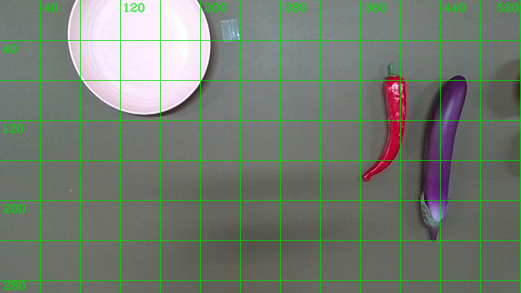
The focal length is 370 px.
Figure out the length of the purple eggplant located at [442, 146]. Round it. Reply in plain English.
Tip to tip, the purple eggplant located at [442, 146] measures about 23 cm.
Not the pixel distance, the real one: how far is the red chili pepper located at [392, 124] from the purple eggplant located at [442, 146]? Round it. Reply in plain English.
The red chili pepper located at [392, 124] and the purple eggplant located at [442, 146] sit about 8 cm from each other.
